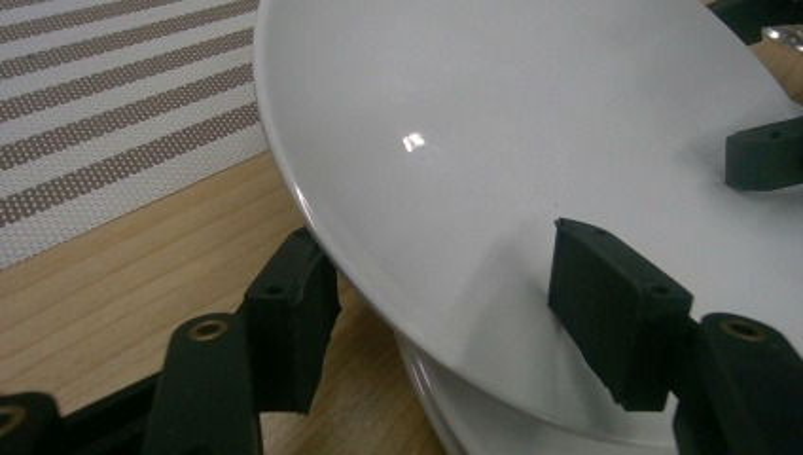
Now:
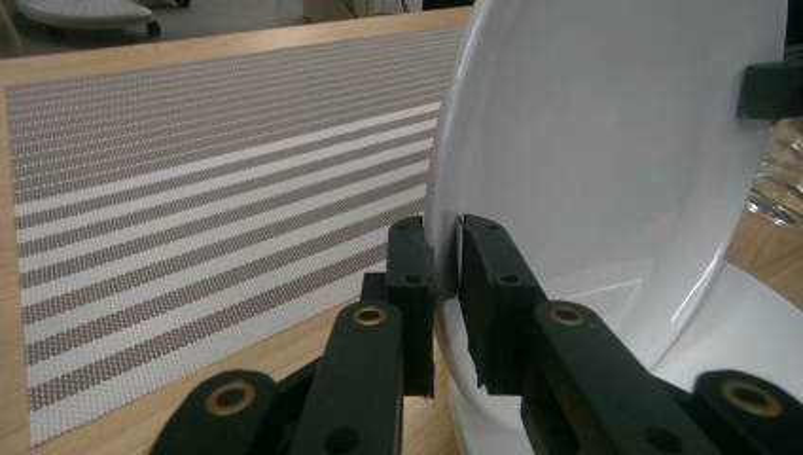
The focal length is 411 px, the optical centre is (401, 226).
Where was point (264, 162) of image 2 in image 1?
out of view
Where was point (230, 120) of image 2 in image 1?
out of view
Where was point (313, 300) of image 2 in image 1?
[187, 165]
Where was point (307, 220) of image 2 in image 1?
[181, 60]
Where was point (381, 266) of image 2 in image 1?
[292, 115]
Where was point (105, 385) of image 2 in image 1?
out of view
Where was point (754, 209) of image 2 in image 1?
[776, 35]
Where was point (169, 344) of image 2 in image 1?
out of view
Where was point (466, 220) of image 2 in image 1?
on the gripper
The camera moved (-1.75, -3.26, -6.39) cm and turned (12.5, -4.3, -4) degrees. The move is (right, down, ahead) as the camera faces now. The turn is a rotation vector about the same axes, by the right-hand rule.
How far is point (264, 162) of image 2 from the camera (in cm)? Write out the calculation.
In image 1: out of view, so can't triangulate
Estimated depth ~ 28.8 cm
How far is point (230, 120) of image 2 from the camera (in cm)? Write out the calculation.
In image 1: out of view, so can't triangulate
Estimated depth ~ 31.9 cm
